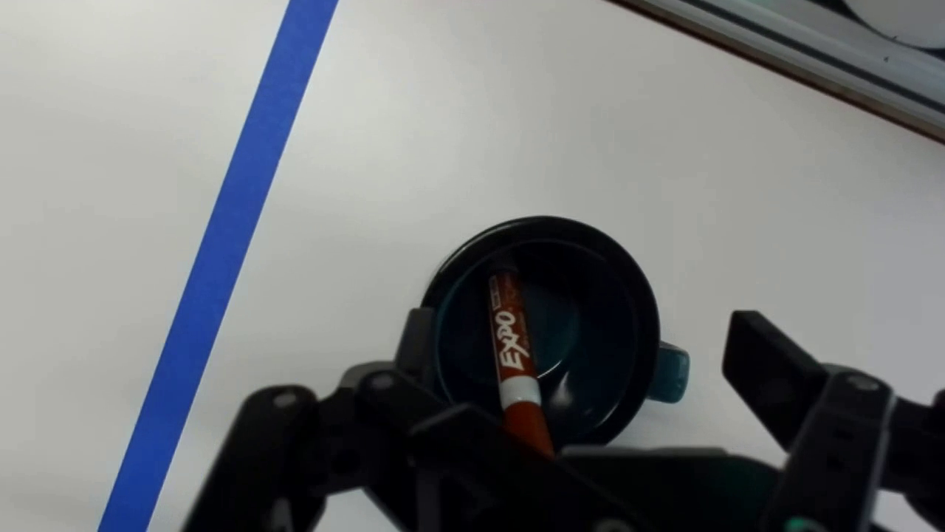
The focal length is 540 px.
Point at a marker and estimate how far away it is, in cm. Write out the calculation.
Location: (511, 332)
Endpoints: (496, 370), (533, 362)
Span in pixels = sqrt((533 - 496)^2 + (370 - 362)^2) = 38 px
Real span ≈ 1.6 cm
Depth = focal length * real span / span in pixels = 540 * 1.6 / 38 = 22.7 cm
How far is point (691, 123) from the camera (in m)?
0.316
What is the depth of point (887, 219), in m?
0.332
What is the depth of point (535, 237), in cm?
22.2
